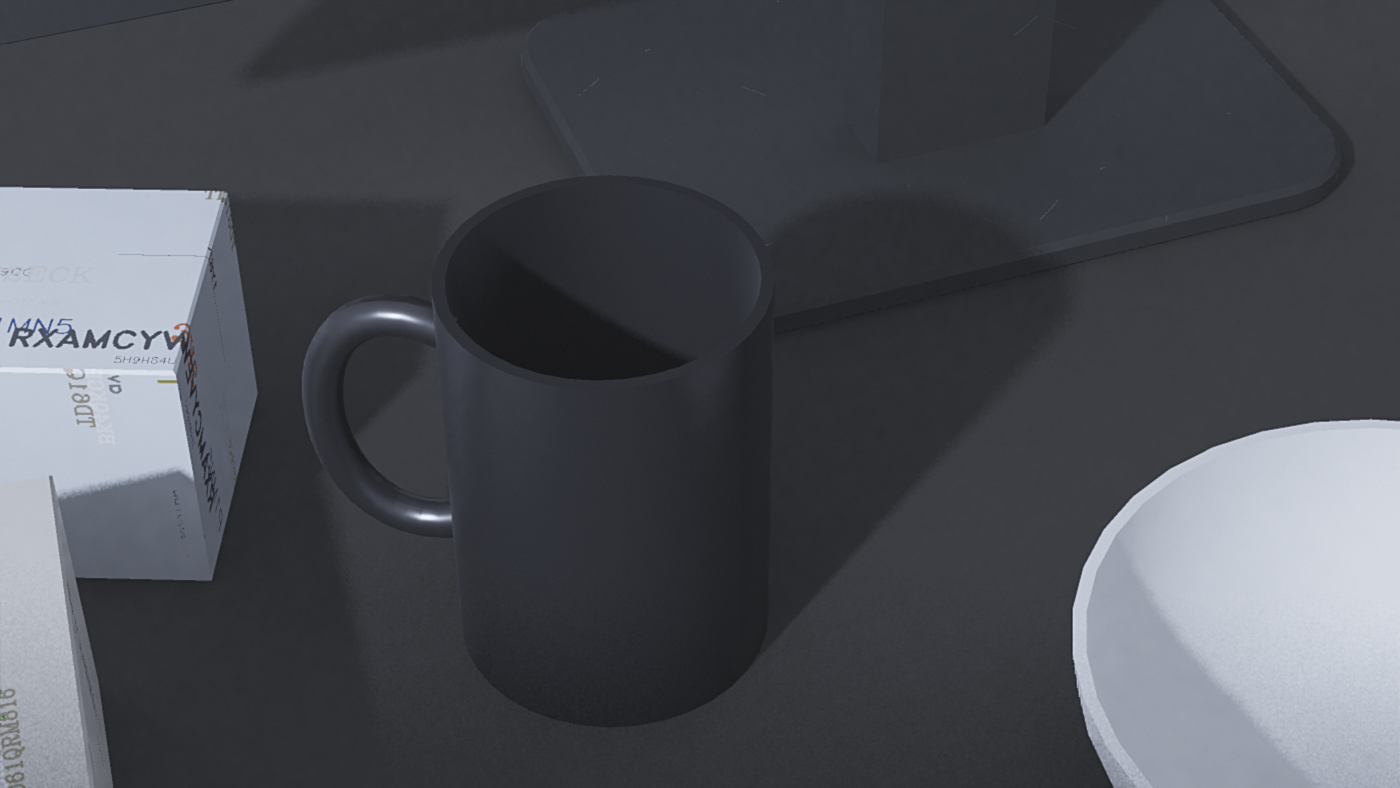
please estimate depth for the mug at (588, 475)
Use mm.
The depth is 592 millimetres.
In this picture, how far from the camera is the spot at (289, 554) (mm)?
It's roughly 692 millimetres from the lens.
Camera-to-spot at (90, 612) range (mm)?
The depth is 676 millimetres.
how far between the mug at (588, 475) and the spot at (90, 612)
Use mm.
Roughly 158 millimetres in a straight line.
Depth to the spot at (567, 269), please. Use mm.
The camera is 647 millimetres from the spot at (567, 269).
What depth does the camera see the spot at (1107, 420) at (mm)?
The depth is 729 millimetres.
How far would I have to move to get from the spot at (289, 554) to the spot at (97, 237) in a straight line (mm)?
Just about 94 millimetres.
